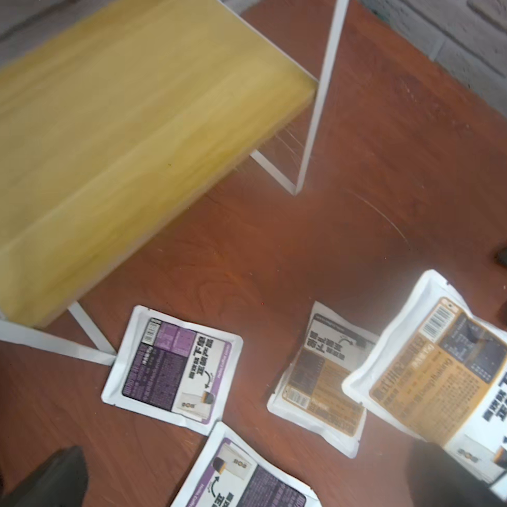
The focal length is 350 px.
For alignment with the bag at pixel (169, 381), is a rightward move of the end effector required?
no
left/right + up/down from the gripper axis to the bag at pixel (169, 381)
8.3 centimetres left / 18.0 centimetres down
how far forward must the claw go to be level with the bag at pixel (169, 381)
20.5 centimetres
